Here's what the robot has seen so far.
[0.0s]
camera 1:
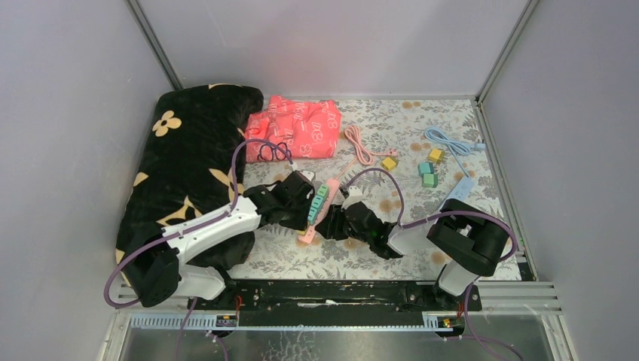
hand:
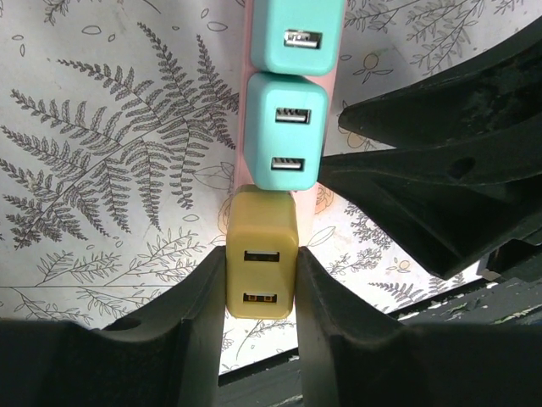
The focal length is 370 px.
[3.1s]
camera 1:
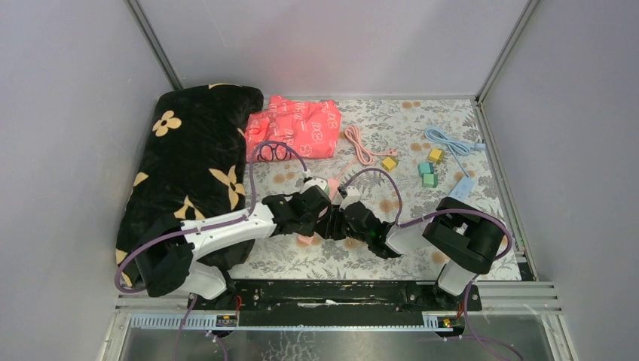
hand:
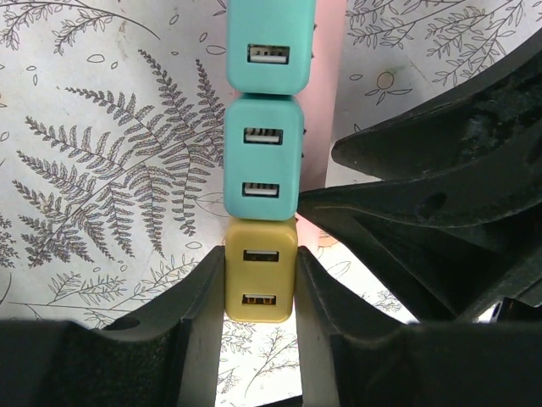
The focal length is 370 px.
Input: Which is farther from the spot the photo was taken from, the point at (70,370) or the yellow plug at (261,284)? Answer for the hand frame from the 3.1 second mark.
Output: the yellow plug at (261,284)
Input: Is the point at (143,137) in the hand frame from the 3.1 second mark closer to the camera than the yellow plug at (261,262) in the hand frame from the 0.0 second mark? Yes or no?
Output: no
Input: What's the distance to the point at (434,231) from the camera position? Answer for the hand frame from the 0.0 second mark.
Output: 14.9 cm
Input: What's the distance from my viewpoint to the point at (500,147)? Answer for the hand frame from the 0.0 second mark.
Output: 10.9 cm
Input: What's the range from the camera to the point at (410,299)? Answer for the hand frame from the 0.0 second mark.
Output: 27.1 cm
